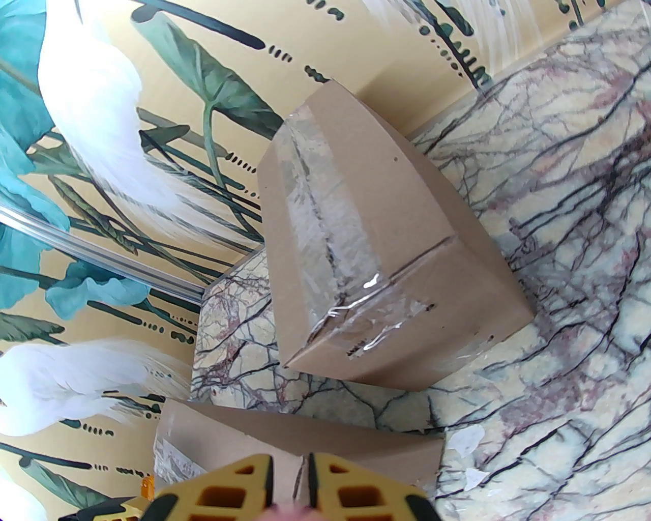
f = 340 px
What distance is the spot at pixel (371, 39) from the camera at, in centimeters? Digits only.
33.2
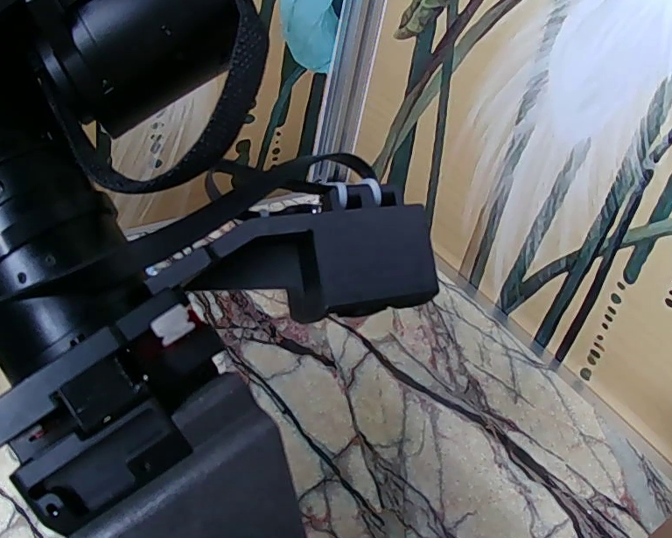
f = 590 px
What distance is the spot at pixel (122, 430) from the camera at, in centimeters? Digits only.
12.4
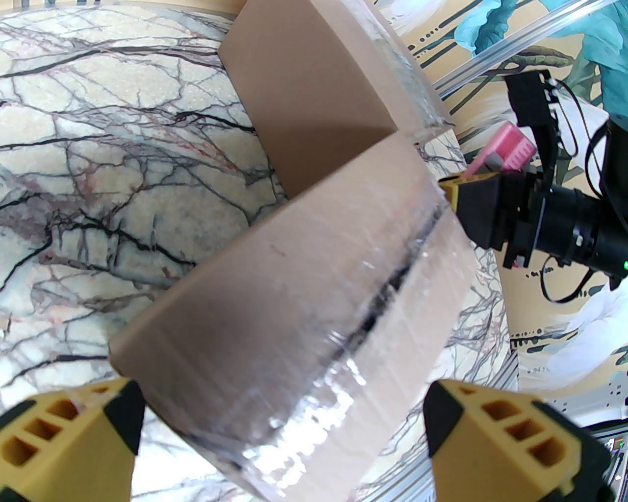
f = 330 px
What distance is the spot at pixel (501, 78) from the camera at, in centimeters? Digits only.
60.4
